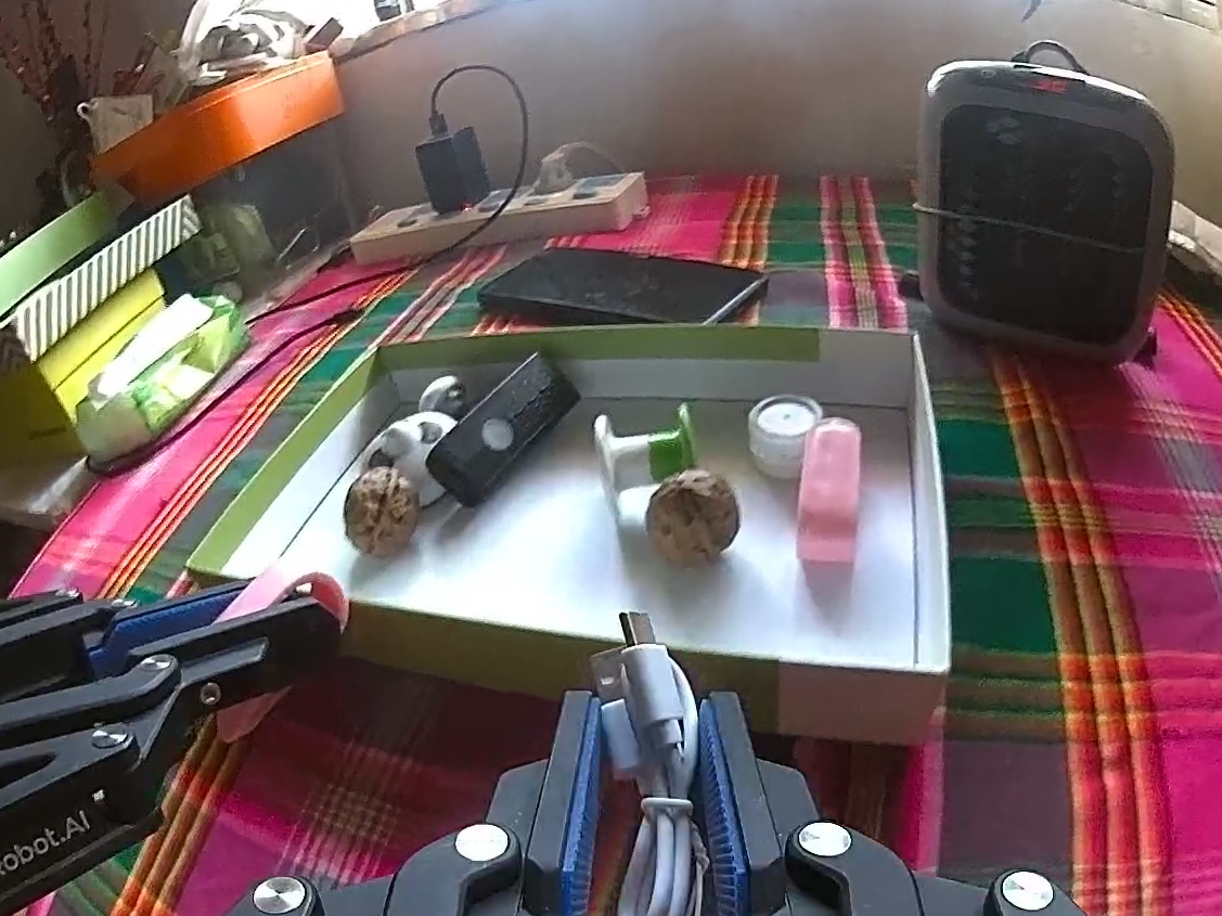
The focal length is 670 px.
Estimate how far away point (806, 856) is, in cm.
7.5
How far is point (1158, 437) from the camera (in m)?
0.217
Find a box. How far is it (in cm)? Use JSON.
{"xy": [505, 593], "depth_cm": 21.4}
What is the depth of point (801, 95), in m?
0.466
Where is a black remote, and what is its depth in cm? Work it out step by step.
Position in the image: (470, 461)
Opposite edges: (476, 405), (525, 453)
Size in pixels = √((525 - 476)² + (453 - 405)²) = 69 px
Actual size ≈ 2.6 cm
Distance = focal length × actual size / size in pixels = 670 × 2.6 / 69 = 25.2 cm
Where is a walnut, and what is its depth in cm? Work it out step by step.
Position in the image: (692, 510)
Opposite edges: (692, 469), (692, 563)
Size in pixels = 563 - 469 = 94 px
Actual size ≈ 2.7 cm
Distance = focal length × actual size / size in pixels = 670 × 2.7 / 94 = 19.2 cm
